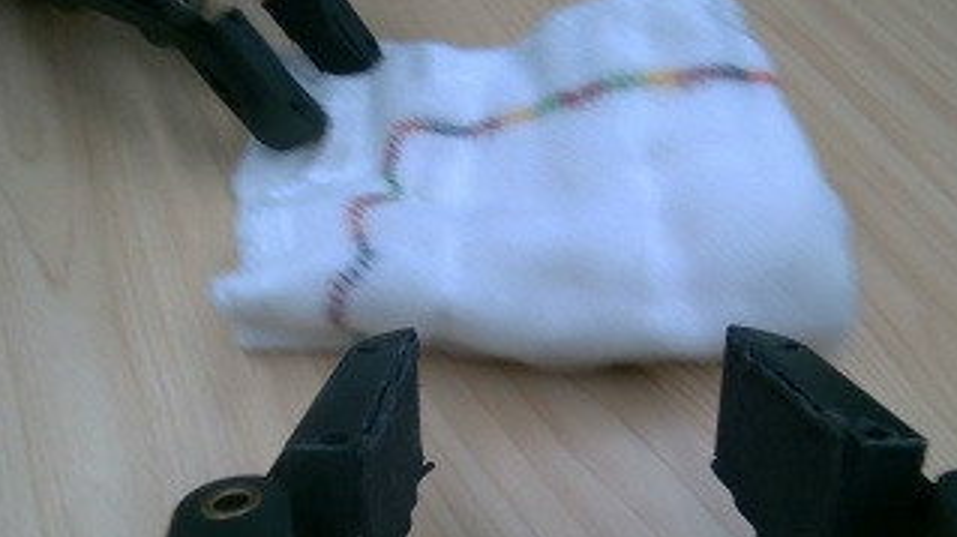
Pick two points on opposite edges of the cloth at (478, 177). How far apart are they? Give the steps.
Actual span: about 16.1 cm
Edge pixels: (235, 190), (813, 160)
Span in the image = sqrt((813 - 235)^2 + (190 - 160)^2) = 579 px
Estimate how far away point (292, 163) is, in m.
0.20
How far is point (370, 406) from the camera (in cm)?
7.7
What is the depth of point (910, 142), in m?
0.26
